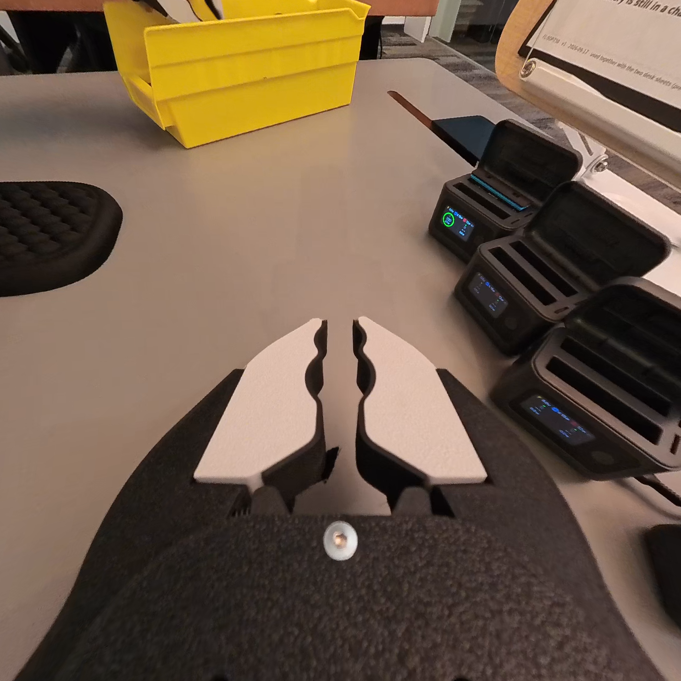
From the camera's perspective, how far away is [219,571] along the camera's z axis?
4.6cm

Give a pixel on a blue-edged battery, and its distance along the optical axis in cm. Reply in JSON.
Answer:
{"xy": [497, 191], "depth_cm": 23.4}

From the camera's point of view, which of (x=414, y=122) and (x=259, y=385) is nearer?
(x=259, y=385)

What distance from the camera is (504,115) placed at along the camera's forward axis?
18.42 inches

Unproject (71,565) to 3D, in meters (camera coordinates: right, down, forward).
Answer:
(-0.128, 0.107, 0.136)

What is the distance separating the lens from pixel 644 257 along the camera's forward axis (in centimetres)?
16.7

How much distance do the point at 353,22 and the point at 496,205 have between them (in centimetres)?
33.4

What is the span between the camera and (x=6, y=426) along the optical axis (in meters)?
0.17

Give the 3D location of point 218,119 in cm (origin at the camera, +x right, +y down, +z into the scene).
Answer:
(-14.6, -26.4, 34.1)

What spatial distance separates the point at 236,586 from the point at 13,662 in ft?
0.56

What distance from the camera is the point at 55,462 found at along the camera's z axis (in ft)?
0.52

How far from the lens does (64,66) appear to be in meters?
0.76

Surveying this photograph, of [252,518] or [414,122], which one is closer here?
[252,518]

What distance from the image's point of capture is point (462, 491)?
61mm

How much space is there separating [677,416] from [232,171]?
41.4 centimetres

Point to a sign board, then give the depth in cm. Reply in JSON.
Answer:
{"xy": [608, 66], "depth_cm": 21.6}

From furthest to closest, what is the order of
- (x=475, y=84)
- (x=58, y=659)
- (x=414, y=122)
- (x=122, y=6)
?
1. (x=475, y=84)
2. (x=414, y=122)
3. (x=122, y=6)
4. (x=58, y=659)

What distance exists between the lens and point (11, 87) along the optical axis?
0.40 metres

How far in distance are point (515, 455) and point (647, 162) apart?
27.1 centimetres
